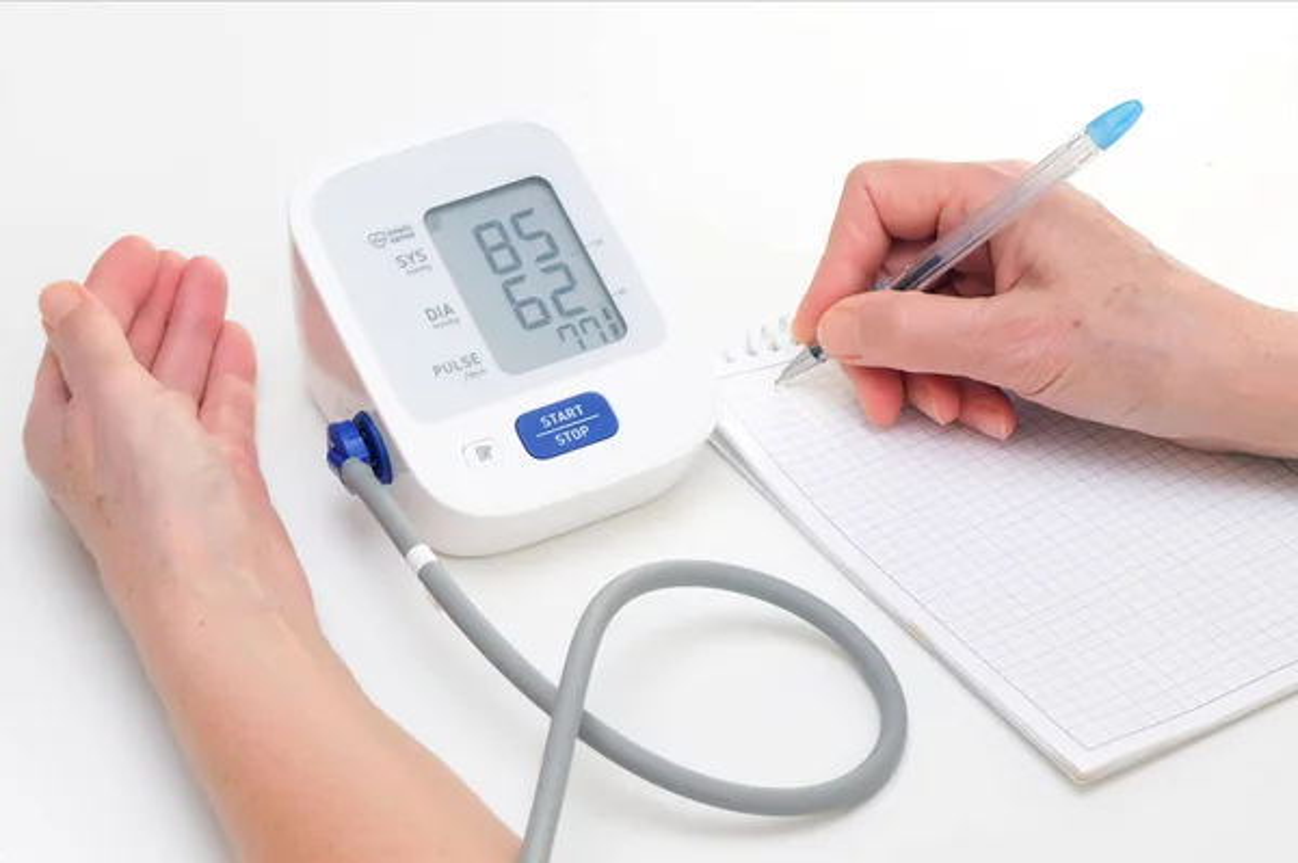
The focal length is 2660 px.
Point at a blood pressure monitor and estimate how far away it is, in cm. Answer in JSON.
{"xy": [494, 336], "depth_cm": 83.4}
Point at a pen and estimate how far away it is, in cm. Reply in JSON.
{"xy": [996, 213], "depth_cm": 84.4}
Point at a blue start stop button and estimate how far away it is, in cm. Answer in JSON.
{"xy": [565, 425], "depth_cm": 82.1}
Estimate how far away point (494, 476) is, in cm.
80.8
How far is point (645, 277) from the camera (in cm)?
85.2
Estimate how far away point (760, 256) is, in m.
0.936
